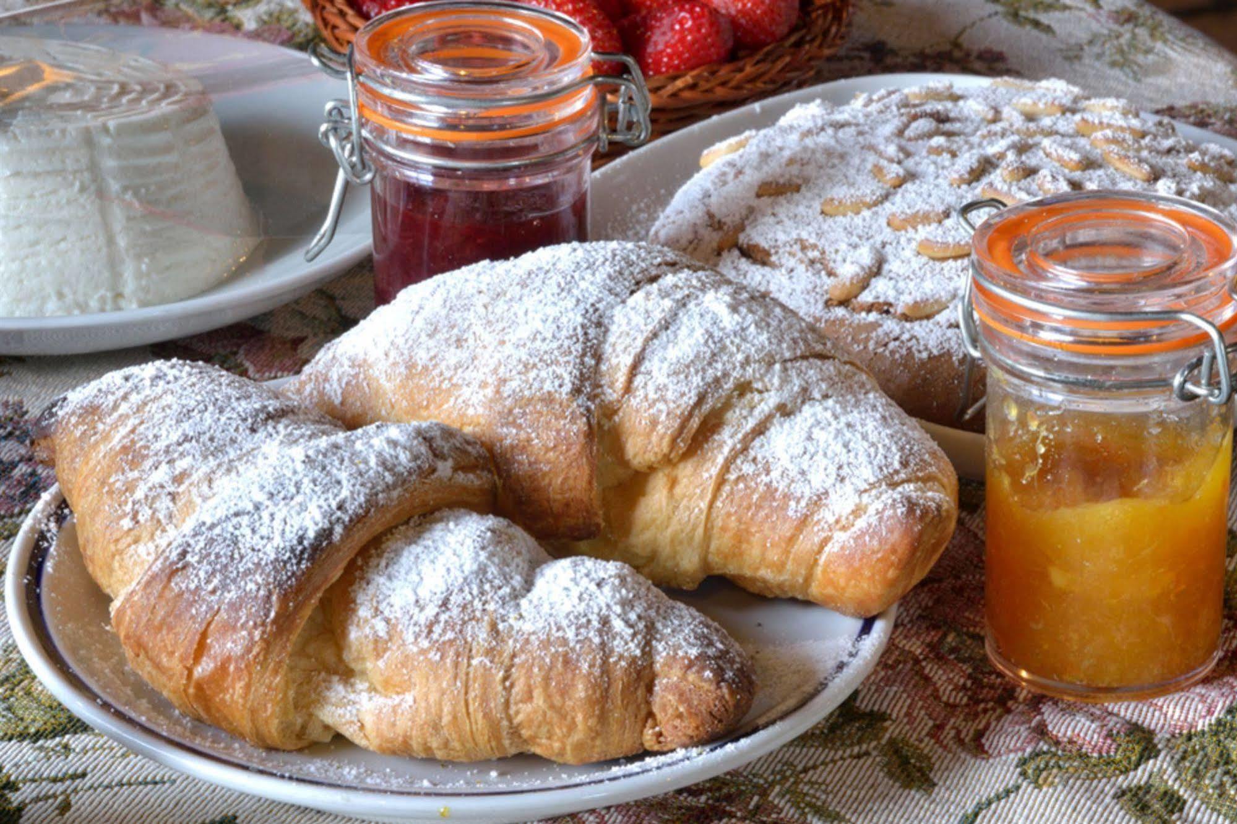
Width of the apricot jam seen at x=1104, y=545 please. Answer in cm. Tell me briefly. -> Around 4.8 centimeters, I'd say.
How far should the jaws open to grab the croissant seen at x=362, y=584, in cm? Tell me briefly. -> That'd be about 6.6 centimeters.
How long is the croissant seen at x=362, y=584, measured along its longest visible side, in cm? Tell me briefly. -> Maybe 14.2 centimeters.
